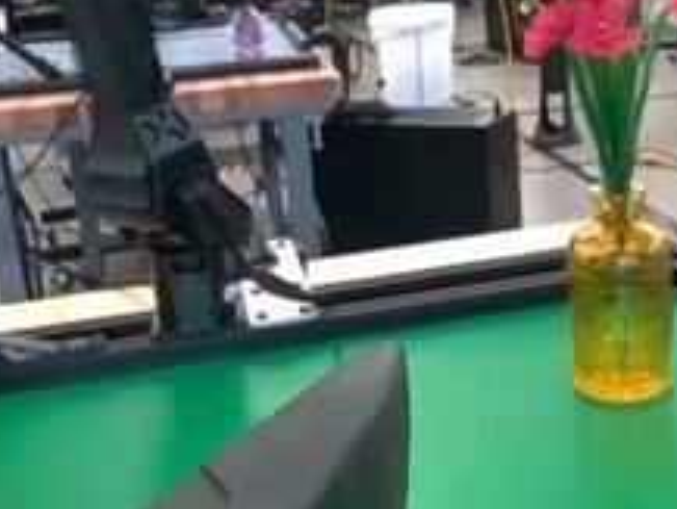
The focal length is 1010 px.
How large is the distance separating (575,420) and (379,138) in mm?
2196

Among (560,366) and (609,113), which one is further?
(560,366)

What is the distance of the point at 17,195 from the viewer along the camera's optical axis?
211.3 centimetres

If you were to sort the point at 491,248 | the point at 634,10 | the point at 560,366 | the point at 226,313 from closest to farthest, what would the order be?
1. the point at 634,10
2. the point at 560,366
3. the point at 226,313
4. the point at 491,248

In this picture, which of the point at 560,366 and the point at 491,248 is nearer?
the point at 560,366

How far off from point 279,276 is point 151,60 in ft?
0.672

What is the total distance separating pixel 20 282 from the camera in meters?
2.120

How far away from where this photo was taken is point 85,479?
1.996 feet

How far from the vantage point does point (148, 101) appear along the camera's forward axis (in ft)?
2.284

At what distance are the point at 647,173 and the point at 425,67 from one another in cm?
124.0

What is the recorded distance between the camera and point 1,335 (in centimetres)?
76.8

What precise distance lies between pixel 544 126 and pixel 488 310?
13.576ft

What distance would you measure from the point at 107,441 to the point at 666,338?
1.148 ft

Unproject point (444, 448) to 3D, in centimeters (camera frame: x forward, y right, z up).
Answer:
(59.0, 6.3, -11.2)

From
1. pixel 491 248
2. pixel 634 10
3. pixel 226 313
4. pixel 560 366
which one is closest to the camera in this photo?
pixel 634 10

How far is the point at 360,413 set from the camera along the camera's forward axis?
0.283ft

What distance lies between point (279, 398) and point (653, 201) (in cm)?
334.6

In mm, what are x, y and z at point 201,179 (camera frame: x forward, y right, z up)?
(719, -92, 53)

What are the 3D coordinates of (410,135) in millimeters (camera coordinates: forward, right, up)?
(2732, 201, 322)

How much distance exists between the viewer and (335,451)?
7.8 cm

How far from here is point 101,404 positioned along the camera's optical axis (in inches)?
27.61

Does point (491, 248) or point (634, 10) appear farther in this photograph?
point (491, 248)

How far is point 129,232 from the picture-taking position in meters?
0.738
